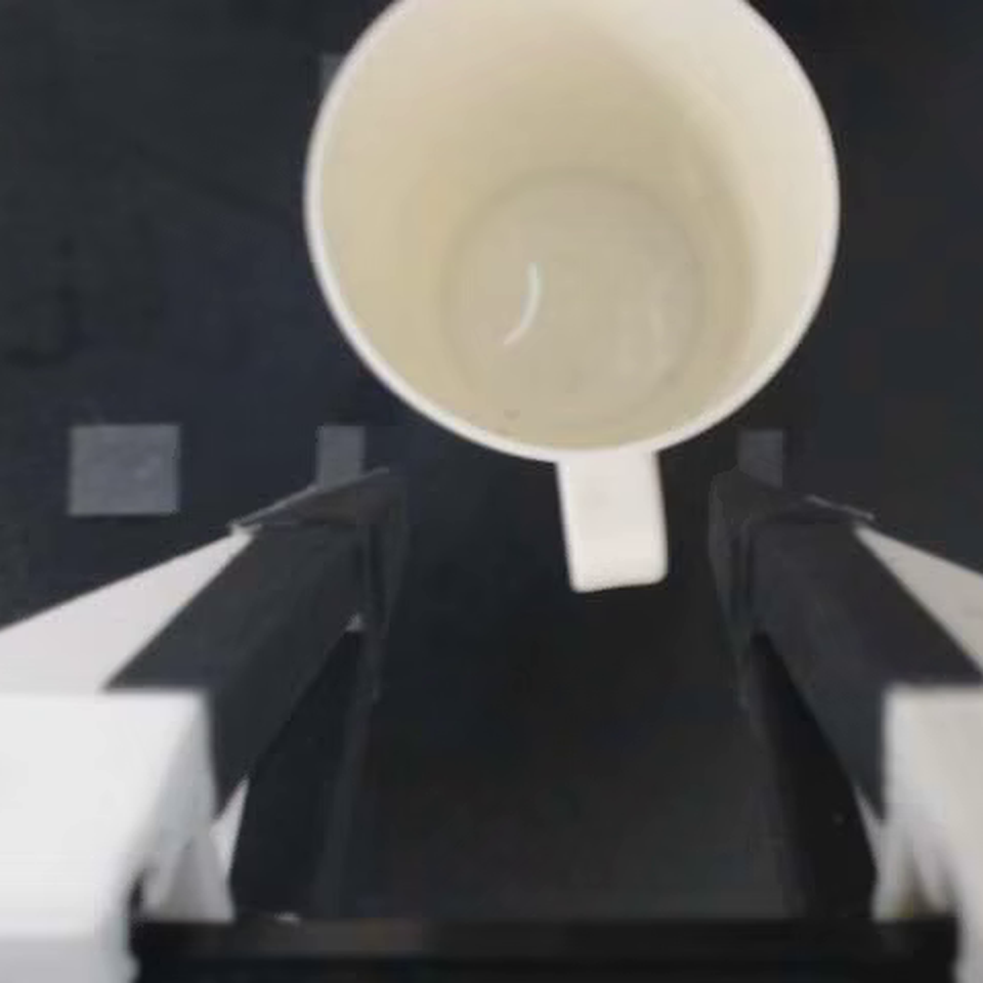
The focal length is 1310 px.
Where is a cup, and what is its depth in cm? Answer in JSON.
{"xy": [574, 203], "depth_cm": 27.8}
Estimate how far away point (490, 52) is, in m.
0.22
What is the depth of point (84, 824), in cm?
6.0
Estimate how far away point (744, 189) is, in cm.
23.5
